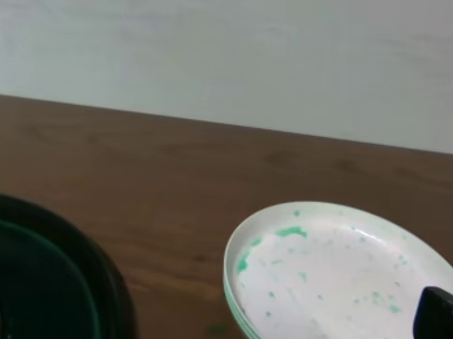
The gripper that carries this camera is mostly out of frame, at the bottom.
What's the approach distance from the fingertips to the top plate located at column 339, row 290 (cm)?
18.9 centimeters
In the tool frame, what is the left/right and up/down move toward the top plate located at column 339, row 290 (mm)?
109 millimeters right, then 150 millimeters down
